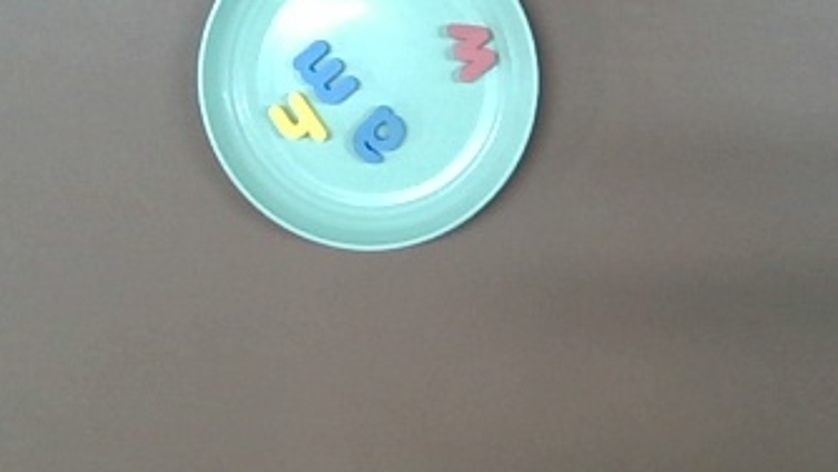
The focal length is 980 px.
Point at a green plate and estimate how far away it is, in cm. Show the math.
Pixel: (370, 194)
Edge pixels: (196, 80), (538, 80)
Span in pixels = 538 - 196 = 342 px
Actual span ≈ 20.0 cm
Depth = focal length × actual span / span in pixels = 980 × 20.0 / 342 = 57.3 cm
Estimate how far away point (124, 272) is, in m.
0.612
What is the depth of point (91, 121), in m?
0.597
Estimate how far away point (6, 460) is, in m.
0.633
